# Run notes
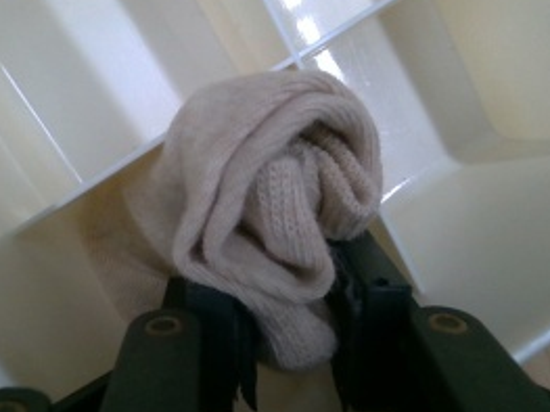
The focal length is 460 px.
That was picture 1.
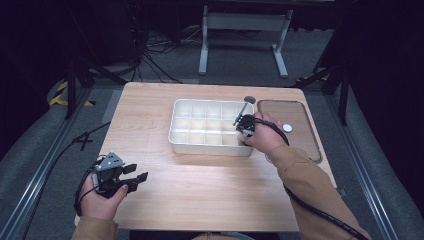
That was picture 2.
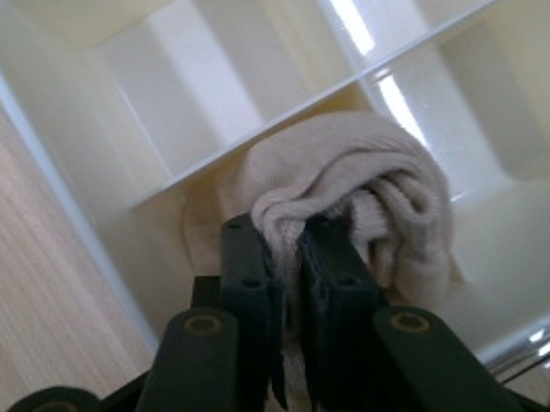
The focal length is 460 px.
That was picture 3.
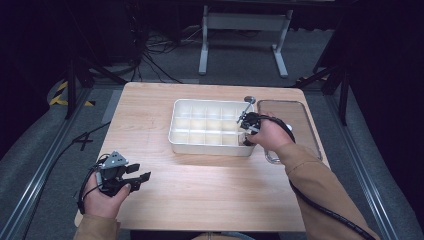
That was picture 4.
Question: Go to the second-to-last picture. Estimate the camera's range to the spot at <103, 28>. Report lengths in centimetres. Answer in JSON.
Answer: {"estimate_cm": 14.2}

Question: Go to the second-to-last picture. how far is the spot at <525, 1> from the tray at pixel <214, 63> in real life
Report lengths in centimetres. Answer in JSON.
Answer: {"estimate_cm": 9.5}

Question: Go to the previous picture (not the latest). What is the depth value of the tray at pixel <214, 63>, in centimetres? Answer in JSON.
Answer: {"estimate_cm": 15.4}

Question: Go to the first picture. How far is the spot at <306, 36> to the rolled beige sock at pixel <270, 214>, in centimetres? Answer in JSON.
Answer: {"estimate_cm": 7.9}

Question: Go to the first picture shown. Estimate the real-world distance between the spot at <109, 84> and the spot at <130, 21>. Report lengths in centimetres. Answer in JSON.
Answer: {"estimate_cm": 1.8}

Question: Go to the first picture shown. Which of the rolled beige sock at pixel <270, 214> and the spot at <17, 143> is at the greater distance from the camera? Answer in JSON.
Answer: {"estimate": "spot at <17, 143>"}

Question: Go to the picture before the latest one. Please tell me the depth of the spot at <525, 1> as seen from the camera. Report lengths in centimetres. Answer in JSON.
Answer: {"estimate_cm": 14.0}

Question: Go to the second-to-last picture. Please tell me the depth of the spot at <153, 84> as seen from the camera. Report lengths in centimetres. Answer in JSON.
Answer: {"estimate_cm": 15.3}

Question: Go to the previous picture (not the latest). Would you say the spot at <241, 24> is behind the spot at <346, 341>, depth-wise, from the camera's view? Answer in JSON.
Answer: {"estimate": true}

